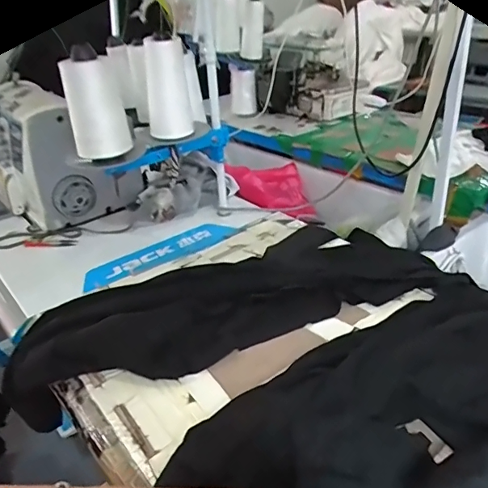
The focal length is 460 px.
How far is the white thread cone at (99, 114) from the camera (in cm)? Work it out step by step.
Endpoints: (86, 61), (107, 158)
Physical size ≈ 15.6 cm
Size in the image = √((107 − 86)² + (158 − 61)²) = 99 px
Distance from the camera = focal length × physical size ÷ size in the image = 460 × 15.6 ÷ 99 = 72.5 cm
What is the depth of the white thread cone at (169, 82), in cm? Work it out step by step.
Endpoints: (164, 39), (173, 140)
Physical size ≈ 17.3 cm
Size in the image = √((173 − 164)² + (140 − 39)²) = 101 px
Distance from the camera = focal length × physical size ÷ size in the image = 460 × 17.3 ÷ 101 = 78.8 cm
